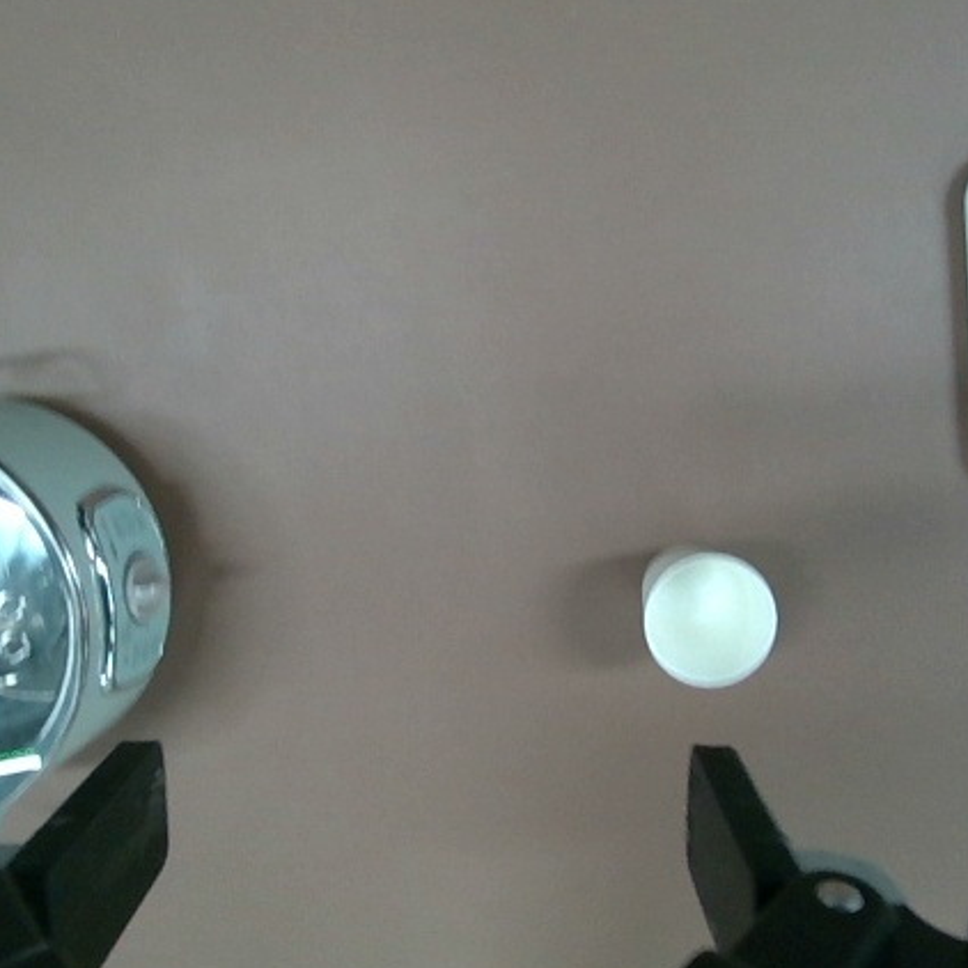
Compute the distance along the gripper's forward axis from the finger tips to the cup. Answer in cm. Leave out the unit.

35.2

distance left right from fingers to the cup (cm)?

right: 14.1

